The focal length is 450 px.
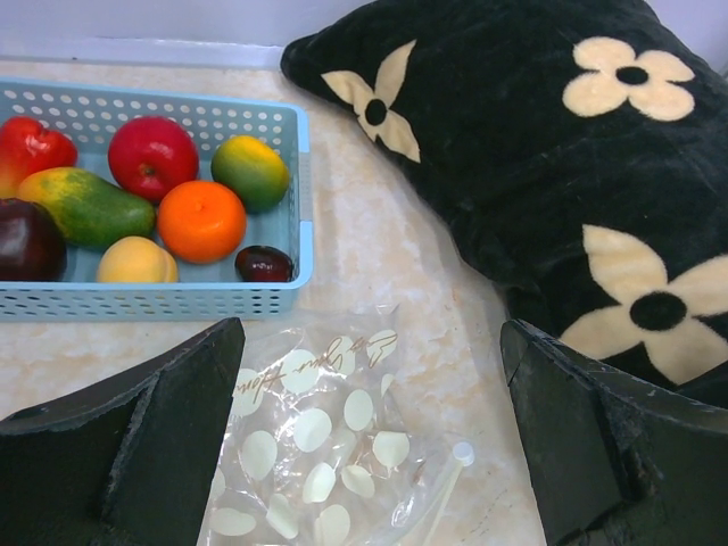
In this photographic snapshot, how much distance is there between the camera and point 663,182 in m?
0.329

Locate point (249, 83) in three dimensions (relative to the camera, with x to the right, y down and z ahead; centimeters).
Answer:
(-15.4, -24.4, 56.8)

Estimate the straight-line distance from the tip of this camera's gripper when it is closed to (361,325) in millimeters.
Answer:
201

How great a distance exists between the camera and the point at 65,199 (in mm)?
366

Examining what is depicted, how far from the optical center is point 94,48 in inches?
21.42

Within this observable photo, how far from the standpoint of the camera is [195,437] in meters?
0.111

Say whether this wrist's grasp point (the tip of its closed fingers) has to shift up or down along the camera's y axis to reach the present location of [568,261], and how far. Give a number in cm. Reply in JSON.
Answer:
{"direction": "up", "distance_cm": 2.9}

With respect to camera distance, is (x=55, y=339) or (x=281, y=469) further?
(x=55, y=339)

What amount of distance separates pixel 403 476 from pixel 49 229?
34.2 cm

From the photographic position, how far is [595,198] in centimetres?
34.6

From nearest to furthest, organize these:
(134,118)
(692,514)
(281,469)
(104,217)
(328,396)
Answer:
1. (692,514)
2. (281,469)
3. (328,396)
4. (104,217)
5. (134,118)

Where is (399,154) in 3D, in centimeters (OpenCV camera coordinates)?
(3.4, -13.6, 50.5)

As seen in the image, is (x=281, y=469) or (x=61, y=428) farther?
(x=281, y=469)

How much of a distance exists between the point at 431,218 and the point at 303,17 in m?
0.322

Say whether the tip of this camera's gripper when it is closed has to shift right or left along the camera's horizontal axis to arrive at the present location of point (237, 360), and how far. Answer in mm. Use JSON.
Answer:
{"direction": "left", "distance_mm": 45}

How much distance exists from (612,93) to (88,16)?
58.2cm

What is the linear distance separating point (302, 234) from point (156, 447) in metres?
0.285

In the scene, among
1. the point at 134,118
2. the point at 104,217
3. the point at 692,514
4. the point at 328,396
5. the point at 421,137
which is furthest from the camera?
the point at 421,137

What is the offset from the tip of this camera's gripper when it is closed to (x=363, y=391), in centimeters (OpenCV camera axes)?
(-0.6, 7.0, 18.5)

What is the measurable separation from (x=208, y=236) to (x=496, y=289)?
29.8 centimetres

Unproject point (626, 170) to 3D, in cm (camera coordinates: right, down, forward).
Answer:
(19.7, -8.0, 33.9)

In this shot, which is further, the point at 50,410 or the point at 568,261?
the point at 568,261

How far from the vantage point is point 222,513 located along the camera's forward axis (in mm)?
276

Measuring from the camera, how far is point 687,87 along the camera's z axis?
357 mm

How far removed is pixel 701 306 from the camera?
1.020ft

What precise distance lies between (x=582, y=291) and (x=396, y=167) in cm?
27.5

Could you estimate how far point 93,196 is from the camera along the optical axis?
1.221ft
